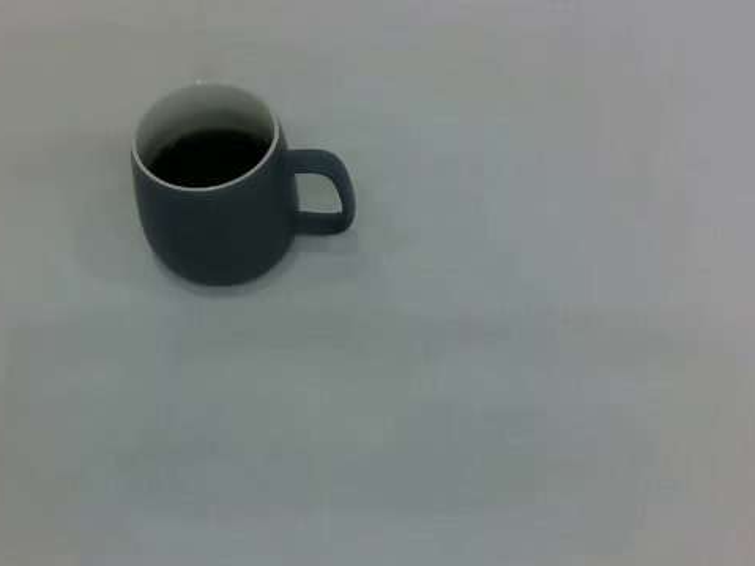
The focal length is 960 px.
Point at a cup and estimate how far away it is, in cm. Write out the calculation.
Location: (221, 235)
Edge pixels: (184, 89), (276, 260)
Size in the image = sqrt((276 - 184)^2 + (260 - 89)^2) = 194 px
Physical size ≈ 11.0 cm
Distance = focal length * physical size / size in the image = 960 * 11.0 / 194 = 54.4 cm
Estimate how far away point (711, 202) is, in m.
0.59
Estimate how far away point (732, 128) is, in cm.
62.2
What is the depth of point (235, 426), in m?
0.53
